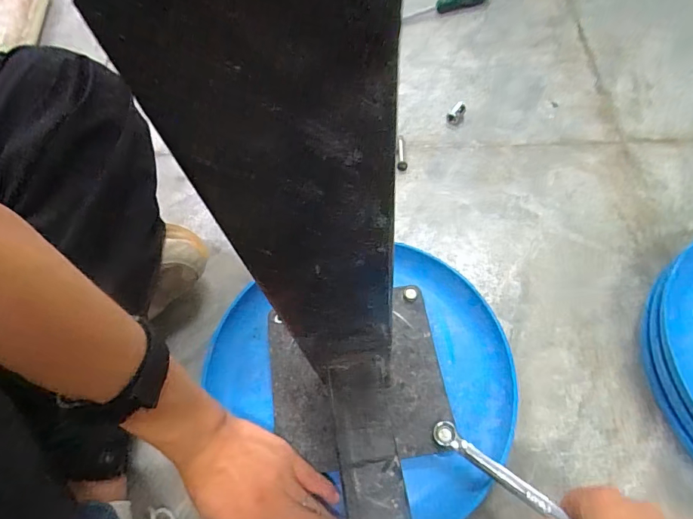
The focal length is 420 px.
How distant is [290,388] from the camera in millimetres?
404

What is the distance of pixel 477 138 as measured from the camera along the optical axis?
1.921 ft

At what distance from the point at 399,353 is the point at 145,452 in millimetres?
264

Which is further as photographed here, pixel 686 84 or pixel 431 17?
pixel 431 17

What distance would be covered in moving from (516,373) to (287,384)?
0.734ft

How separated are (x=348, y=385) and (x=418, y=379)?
12.4 centimetres

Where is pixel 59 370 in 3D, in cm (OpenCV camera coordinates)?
(-16.2, 6.2, 23.7)

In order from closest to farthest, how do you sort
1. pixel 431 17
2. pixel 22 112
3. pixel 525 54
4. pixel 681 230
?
pixel 22 112 → pixel 681 230 → pixel 525 54 → pixel 431 17

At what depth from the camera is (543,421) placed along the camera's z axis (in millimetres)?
398

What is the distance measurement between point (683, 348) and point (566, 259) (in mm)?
137

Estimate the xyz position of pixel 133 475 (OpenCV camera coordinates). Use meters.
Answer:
(-0.199, 0.202, 0.393)

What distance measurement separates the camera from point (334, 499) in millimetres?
362

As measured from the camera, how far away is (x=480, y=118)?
1.988 feet

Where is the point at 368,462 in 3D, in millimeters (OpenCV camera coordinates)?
(14, 131, 271)

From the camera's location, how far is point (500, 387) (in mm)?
404

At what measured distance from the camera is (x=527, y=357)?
430 millimetres

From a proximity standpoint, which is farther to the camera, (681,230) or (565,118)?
(565,118)

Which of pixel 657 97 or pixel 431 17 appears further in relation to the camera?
pixel 431 17

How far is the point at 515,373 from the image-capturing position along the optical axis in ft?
1.334

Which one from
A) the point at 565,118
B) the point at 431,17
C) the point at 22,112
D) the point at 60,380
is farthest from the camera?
the point at 431,17

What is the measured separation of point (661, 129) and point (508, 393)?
0.440m

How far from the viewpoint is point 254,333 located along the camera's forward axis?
1.486ft

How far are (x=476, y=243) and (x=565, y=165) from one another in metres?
0.170
